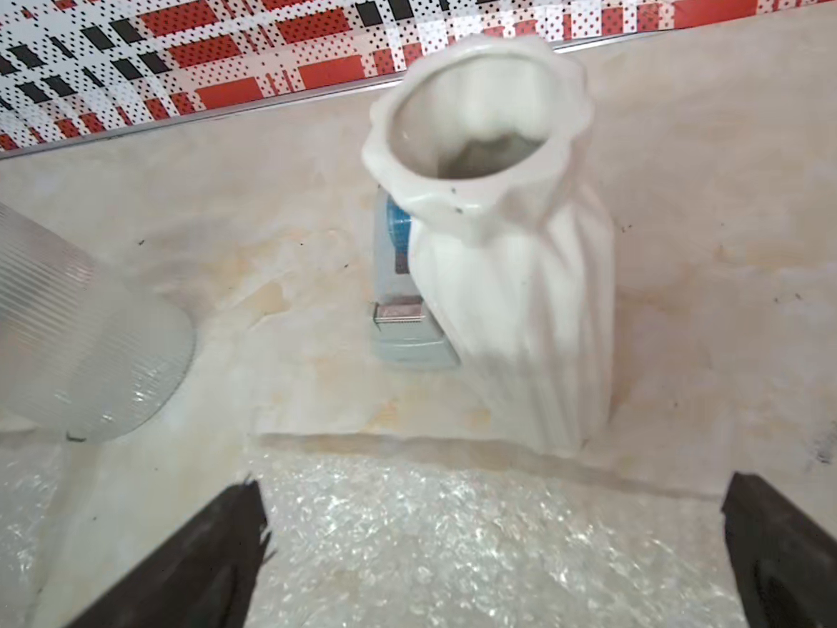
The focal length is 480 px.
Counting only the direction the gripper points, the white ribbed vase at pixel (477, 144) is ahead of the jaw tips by 0.070 meters.
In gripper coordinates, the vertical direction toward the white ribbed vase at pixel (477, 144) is up.
